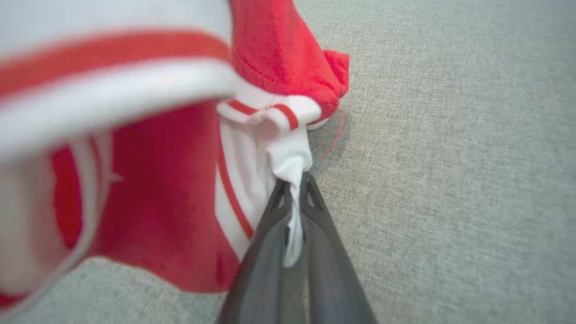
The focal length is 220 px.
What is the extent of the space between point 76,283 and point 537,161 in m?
0.221

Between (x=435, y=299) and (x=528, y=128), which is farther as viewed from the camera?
(x=528, y=128)

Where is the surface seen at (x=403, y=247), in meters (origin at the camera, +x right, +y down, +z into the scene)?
(0.043, 0.032, 0.083)

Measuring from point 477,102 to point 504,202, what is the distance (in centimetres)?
5.6

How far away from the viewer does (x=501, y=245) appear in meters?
0.076

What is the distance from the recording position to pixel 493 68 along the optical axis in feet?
0.407

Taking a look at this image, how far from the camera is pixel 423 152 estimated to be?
0.102 m

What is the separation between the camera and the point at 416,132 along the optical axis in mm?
108

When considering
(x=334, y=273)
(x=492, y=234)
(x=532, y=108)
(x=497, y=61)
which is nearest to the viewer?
(x=334, y=273)

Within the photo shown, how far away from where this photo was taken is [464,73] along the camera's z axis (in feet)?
0.412

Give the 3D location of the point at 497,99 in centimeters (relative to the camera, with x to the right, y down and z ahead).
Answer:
(10.7, -3.2, 11.0)

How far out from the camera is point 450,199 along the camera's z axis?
0.088 metres

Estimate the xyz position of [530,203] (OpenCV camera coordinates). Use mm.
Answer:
(93, 16, 81)

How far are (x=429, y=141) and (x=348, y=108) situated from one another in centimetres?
4.4

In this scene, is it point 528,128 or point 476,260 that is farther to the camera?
point 528,128

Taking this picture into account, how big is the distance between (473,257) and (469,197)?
0.023m

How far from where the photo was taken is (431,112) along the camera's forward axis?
0.114 m

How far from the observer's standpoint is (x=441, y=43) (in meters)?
0.147

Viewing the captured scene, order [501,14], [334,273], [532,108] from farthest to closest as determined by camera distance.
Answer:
[501,14], [532,108], [334,273]

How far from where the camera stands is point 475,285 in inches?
2.84

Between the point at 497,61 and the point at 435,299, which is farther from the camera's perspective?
the point at 497,61

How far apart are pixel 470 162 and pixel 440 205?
0.026 meters
